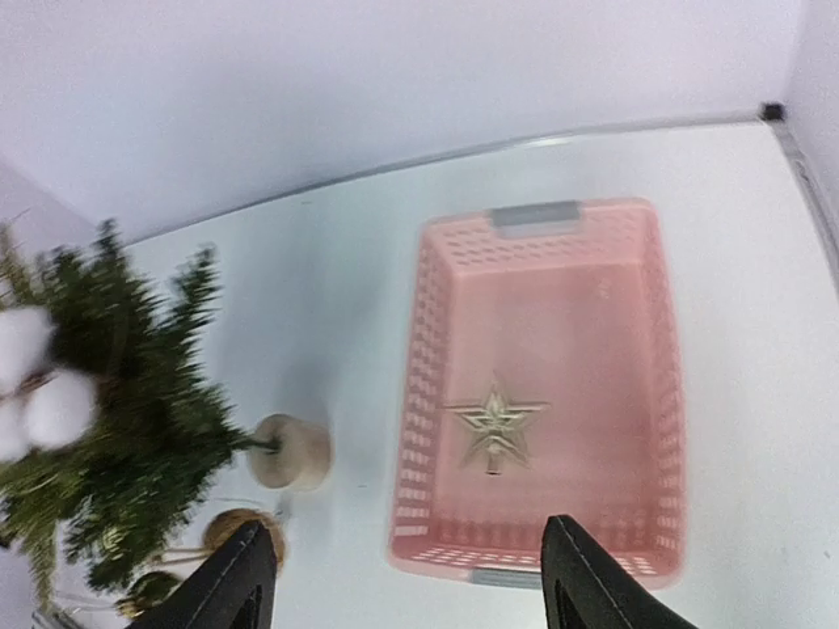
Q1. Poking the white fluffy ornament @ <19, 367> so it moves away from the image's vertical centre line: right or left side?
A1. Right

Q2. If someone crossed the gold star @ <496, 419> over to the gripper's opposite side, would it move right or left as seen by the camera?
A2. Left

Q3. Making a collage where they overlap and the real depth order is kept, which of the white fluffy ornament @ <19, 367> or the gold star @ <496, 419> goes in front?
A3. The white fluffy ornament

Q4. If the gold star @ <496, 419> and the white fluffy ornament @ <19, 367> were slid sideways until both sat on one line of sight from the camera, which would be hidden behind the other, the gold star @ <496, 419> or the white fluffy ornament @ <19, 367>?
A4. The gold star

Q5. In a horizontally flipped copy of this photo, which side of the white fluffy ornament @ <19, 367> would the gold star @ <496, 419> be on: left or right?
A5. Left

